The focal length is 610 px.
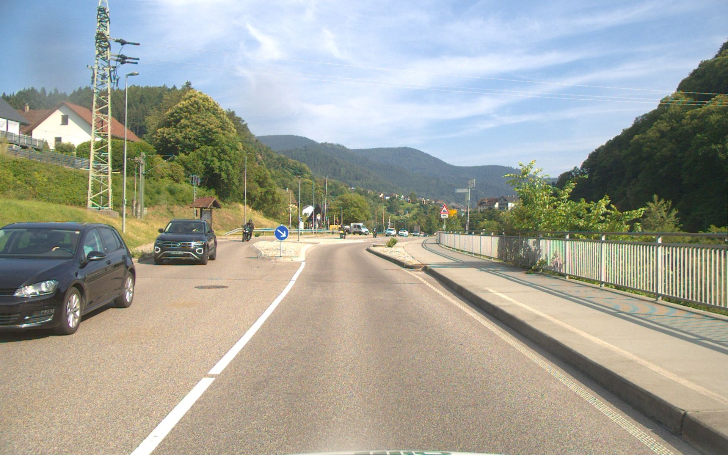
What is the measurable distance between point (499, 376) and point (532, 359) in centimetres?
106

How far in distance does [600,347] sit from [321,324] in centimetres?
415

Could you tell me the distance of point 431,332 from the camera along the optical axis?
8821mm

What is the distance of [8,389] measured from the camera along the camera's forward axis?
5.57m

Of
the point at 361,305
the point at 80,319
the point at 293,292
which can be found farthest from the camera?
the point at 293,292

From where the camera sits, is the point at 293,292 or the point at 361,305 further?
the point at 293,292

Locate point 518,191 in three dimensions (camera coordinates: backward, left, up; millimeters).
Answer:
(-19603, -4743, 977)

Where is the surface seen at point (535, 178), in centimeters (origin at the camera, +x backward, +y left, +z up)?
(-1983, -537, 139)

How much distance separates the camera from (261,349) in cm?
745

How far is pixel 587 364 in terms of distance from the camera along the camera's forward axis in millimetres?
6542

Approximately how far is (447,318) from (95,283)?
550 centimetres

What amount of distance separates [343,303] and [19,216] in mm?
14394

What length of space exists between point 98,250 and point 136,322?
1261mm

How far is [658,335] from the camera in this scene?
24.9 feet

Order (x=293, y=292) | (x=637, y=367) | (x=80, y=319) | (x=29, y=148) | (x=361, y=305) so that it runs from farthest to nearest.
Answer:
(x=29, y=148) → (x=293, y=292) → (x=361, y=305) → (x=80, y=319) → (x=637, y=367)

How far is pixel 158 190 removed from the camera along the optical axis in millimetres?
77283

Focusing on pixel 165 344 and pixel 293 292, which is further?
pixel 293 292

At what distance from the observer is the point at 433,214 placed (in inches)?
2046

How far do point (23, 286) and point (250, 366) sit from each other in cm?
322

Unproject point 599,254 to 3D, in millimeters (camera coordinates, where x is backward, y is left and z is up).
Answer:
(-14102, -5293, -669)

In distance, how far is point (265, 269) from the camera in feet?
65.7

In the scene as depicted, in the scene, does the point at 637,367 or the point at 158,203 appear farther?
the point at 158,203

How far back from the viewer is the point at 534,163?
1943cm
